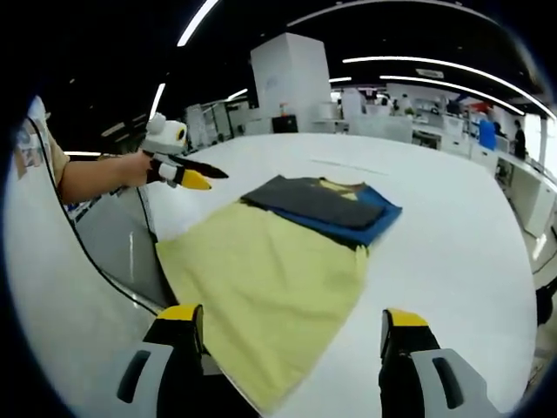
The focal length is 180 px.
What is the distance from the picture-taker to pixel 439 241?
0.221 meters

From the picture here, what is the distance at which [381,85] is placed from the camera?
13.525ft

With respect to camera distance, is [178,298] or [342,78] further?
[342,78]

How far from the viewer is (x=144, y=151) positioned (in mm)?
245

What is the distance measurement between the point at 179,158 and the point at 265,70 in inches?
137.08

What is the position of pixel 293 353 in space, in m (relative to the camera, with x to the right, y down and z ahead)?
(0.007, 0.126, 0.144)

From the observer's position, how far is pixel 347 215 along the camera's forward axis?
31.1 cm

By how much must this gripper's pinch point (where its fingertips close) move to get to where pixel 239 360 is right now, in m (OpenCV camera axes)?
(-0.057, 0.081, 0.013)

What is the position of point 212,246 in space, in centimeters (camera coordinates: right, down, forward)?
(-13.2, 4.5, 31.0)

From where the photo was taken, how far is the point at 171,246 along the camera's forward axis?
32.9 centimetres

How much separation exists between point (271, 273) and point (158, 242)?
30.3cm

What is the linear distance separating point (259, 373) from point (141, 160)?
1.186ft

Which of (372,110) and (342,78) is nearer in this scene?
(372,110)

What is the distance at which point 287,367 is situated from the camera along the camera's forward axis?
131 millimetres

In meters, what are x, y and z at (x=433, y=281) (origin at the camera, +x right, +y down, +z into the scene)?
(0.188, 0.076, 0.171)

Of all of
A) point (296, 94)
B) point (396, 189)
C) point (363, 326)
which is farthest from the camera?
point (296, 94)

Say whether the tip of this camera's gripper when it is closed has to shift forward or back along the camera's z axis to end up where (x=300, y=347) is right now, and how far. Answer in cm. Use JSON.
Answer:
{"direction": "forward", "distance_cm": 2.2}

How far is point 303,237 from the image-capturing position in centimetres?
29.0

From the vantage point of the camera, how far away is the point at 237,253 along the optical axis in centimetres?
28.6

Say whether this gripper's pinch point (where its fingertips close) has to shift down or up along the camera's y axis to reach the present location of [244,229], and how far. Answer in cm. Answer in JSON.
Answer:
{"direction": "up", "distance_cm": 4.1}

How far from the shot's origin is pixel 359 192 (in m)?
0.376

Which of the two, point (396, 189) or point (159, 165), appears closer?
point (159, 165)

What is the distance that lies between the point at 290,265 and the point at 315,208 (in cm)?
14.3

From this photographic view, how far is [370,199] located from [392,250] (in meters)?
0.141

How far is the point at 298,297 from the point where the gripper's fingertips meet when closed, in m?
0.080

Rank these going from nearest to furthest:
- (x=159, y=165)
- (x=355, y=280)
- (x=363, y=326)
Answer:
(x=363, y=326) < (x=355, y=280) < (x=159, y=165)

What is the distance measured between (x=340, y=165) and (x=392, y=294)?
48.2 centimetres
